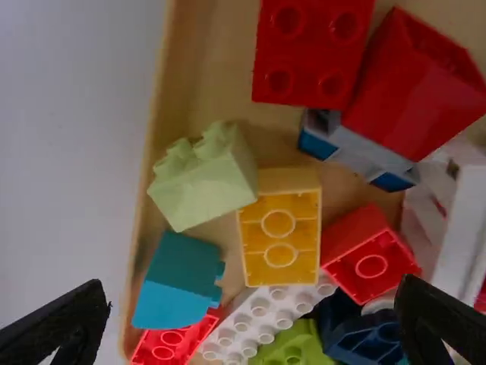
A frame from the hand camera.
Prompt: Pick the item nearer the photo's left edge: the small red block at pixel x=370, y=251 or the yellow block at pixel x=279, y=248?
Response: the yellow block

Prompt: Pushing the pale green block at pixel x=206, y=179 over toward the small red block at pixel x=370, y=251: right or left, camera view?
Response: right

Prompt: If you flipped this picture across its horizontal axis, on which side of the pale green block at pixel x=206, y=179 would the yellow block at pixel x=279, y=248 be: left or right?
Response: right

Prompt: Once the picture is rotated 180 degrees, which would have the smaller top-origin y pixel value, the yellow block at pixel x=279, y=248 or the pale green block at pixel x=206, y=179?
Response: the yellow block

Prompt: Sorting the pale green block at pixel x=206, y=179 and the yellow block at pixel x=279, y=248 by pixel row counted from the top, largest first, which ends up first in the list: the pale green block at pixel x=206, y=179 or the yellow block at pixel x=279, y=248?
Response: the yellow block

